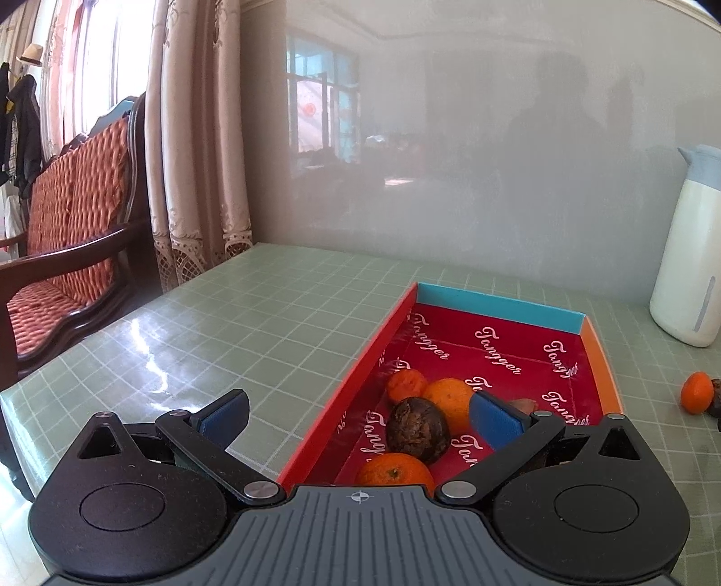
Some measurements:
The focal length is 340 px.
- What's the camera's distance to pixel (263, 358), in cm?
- 29.9 cm
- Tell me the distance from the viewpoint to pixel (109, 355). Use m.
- 0.284 m
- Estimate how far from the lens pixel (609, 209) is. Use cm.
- 38.3 cm
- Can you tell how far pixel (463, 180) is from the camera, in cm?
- 47.2 cm
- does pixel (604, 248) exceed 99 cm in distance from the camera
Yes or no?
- No
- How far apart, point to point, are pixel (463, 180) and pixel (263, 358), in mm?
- 387 mm
